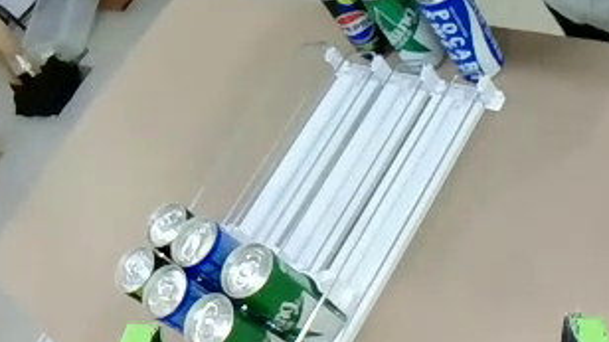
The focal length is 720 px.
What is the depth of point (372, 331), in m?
0.653
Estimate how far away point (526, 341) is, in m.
0.579
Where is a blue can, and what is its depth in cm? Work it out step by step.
Location: (202, 250)
Edges: (188, 276), (222, 227)
Size in pixels = √((222 - 188)² + (276 - 227)²) = 60 px
Actual size ≈ 5.4 cm
Distance from the camera = focal length · actual size / size in pixels = 720 · 5.4 / 60 = 64.8 cm
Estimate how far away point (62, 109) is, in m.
3.031
